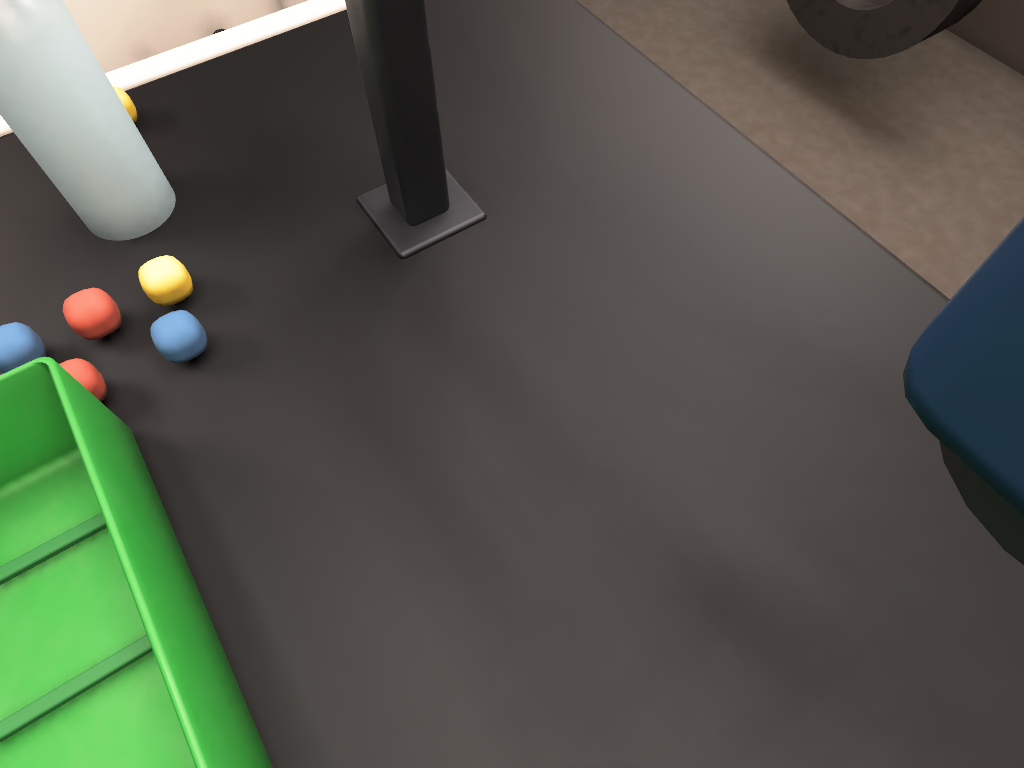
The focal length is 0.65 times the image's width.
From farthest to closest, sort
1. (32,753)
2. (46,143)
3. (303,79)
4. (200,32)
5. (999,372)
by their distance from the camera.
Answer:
1. (200,32)
2. (303,79)
3. (46,143)
4. (32,753)
5. (999,372)

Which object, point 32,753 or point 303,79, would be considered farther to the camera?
point 303,79

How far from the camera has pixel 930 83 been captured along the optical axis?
1907 millimetres

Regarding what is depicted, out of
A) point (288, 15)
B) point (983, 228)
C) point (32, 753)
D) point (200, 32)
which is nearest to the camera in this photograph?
point (32, 753)

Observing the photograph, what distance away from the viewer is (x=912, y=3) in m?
1.502

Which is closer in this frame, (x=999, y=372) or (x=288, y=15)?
(x=999, y=372)

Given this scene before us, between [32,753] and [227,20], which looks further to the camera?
[227,20]

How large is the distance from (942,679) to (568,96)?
1.929ft

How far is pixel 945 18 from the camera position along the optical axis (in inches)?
57.57

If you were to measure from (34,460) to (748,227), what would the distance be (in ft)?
1.937

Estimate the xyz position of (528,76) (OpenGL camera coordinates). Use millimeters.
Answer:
(17, 322, -712)

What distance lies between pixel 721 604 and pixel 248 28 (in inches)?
36.97

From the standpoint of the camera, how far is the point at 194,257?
0.591 m

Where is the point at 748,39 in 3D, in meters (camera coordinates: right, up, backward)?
(0.703, 1.024, -2.019)

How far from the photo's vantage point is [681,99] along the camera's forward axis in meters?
0.690

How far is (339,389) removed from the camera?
1.714ft

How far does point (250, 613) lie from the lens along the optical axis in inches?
17.26

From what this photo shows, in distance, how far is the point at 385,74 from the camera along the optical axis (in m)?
0.471

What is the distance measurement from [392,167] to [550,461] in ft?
0.887

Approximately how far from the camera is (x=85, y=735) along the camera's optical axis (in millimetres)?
399

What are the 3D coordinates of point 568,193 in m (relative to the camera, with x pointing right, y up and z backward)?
(0.052, 0.175, -0.625)

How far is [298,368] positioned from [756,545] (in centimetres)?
36.1

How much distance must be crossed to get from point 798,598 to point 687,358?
0.190 meters
